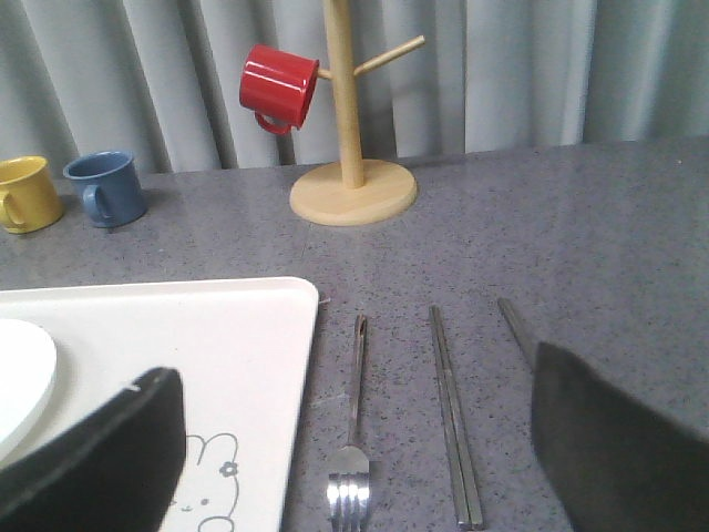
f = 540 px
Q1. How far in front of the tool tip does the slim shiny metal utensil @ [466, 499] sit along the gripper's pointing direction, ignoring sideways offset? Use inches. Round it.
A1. About 6 inches

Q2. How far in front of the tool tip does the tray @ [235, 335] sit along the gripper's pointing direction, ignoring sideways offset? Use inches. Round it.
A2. About 12 inches

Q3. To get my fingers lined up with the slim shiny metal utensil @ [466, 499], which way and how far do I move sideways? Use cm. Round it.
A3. 6 centimeters right

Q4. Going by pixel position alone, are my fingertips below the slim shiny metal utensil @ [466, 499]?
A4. No

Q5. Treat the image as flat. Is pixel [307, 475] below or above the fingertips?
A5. Below

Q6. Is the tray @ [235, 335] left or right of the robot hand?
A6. Left

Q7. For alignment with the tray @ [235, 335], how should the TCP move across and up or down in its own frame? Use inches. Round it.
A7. 4 inches left, then 6 inches down

